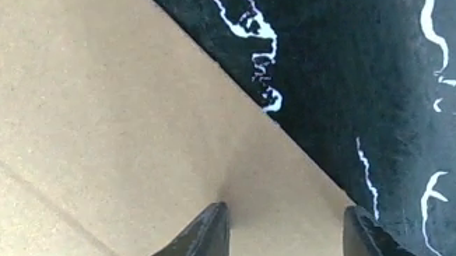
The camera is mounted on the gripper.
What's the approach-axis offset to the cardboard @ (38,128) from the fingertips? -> ~1.4cm.
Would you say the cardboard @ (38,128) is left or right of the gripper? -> Left.
